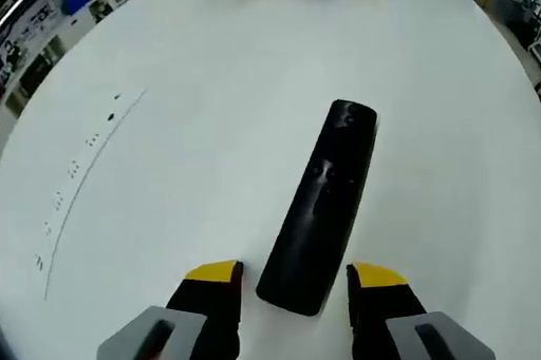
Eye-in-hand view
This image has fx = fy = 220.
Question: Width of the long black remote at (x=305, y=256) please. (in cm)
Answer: 3.9 centimeters

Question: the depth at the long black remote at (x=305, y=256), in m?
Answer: That's 0.119 meters.

